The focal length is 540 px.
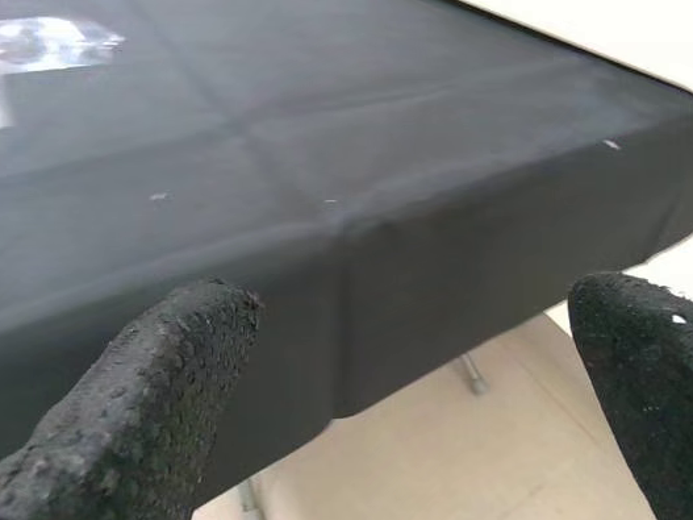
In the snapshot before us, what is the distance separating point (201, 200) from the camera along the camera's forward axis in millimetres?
179

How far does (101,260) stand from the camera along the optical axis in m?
0.15

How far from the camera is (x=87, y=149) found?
19.1cm

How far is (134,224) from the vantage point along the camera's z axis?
0.546 feet

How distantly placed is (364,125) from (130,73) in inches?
4.08

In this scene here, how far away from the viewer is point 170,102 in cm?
22.0

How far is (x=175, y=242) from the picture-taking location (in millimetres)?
163

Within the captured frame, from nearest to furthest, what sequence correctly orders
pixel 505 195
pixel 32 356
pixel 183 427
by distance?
pixel 183 427
pixel 32 356
pixel 505 195

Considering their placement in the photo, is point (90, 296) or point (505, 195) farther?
point (505, 195)

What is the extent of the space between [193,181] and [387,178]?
0.227 ft

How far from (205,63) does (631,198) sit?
0.22 meters

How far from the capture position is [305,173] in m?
0.20

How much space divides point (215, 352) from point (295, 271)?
9.3 centimetres

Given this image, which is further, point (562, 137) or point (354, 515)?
point (354, 515)

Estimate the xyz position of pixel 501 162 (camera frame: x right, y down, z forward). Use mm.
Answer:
(64, -40, 218)

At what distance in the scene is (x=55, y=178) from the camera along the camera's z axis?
0.581ft

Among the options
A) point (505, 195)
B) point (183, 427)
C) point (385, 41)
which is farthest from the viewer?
point (385, 41)

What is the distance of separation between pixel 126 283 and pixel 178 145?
0.225 feet

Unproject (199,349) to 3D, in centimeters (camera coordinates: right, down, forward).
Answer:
(-2.1, 1.3, 7.7)

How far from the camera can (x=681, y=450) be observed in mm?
68

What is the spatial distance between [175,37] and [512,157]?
0.17 metres

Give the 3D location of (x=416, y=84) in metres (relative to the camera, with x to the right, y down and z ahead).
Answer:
(0.034, -0.085, 0.260)

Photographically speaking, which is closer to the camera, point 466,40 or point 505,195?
point 505,195
